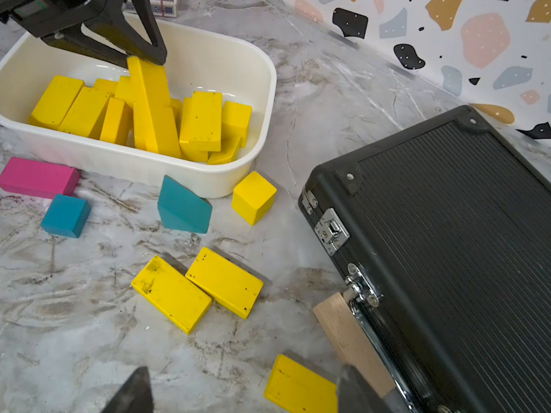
**What move in the plane perpendicular to the gripper's axis makes the tool tip face the small yellow cube at (235, 114) head-on in cm? Use a full sentence.**
In the plane normal to the approach direction, the tool must move to align with the small yellow cube at (235, 114) by 1.3 centimeters to the left and 2.1 centimeters up.

**What move in the plane perpendicular to the gripper's axis makes the tool tip face the white tub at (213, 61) head-on in cm? Use a full sentence.**
In the plane normal to the approach direction, the tool must move to align with the white tub by 3.9 centimeters to the left and 6.5 centimeters up.

**What move in the plane perpendicular to the gripper's axis makes the tool tip face the yellow building block at (300, 391) head-on in cm? Use a full sentence.**
In the plane normal to the approach direction, the tool must move to align with the yellow building block at (300, 391) by 3.9 centimeters to the right and 12.7 centimeters down.

**Give the along-axis distance from the fingertip plane to the white tub. I need it in cm. Use a full sentence.**
In the pointing direction, the distance still to close between the jaws and the white tub is 31.4 centimeters.

**Is the gripper going to be short of the yellow building block at (300, 391) even after moving 20 centimeters in the direction it points? (yes/no)**
No

